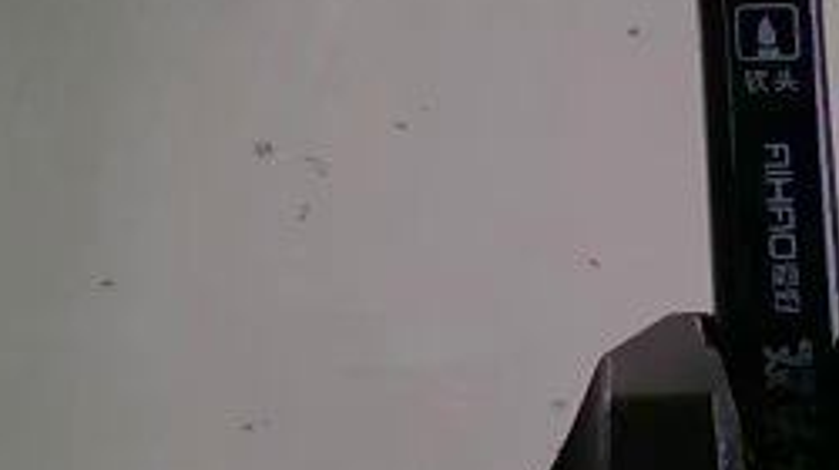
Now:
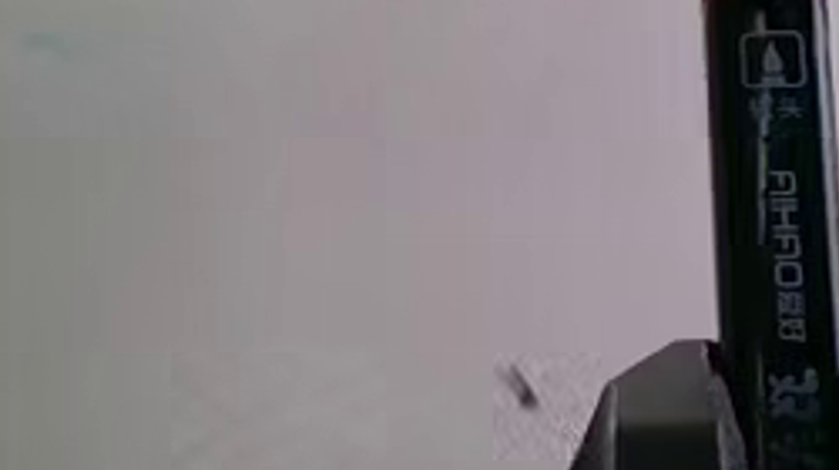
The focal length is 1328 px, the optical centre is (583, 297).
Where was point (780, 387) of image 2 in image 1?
on the gripper
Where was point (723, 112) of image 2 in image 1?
on the gripper
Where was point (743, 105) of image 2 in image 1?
on the gripper
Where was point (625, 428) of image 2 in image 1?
on the gripper
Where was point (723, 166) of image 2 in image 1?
on the gripper
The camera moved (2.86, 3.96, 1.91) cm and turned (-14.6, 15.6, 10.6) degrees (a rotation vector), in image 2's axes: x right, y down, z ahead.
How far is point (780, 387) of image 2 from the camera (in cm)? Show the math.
Same point in image 1: it moves with the camera, so can't triangulate
Depth by eye ~ 8.8 cm
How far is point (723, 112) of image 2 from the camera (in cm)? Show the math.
Same point in image 1: it moves with the camera, so can't triangulate
Depth by eye ~ 9.6 cm
